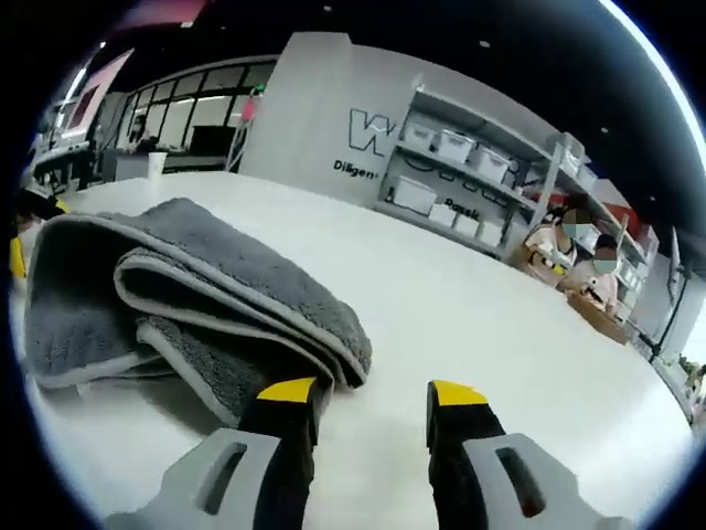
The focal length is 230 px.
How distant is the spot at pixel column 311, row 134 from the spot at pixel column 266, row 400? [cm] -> around 274.4 cm
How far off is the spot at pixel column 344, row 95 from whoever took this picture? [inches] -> around 80.3 in
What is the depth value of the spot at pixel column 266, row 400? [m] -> around 0.079 m
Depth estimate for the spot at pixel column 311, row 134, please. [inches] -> around 87.2 in
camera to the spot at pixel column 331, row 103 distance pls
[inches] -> around 81.6 in
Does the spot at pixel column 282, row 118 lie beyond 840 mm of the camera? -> yes
